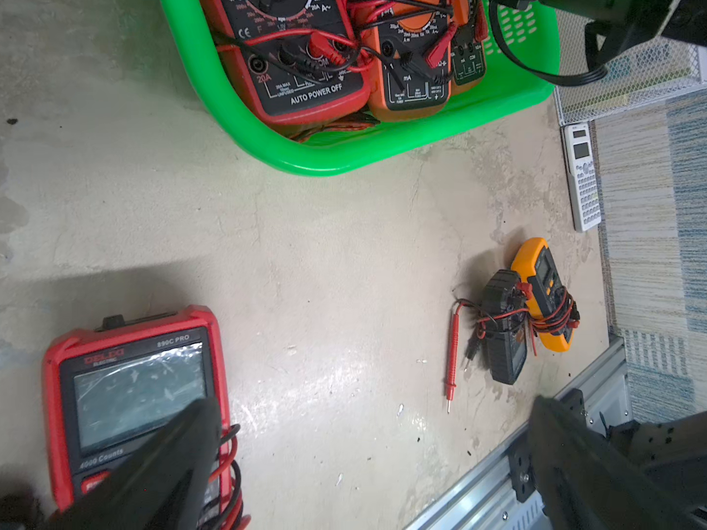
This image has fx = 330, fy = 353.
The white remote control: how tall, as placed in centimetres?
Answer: 1.6 centimetres
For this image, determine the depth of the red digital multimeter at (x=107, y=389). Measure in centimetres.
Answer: 16.7 centimetres
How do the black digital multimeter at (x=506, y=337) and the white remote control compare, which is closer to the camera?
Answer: the black digital multimeter
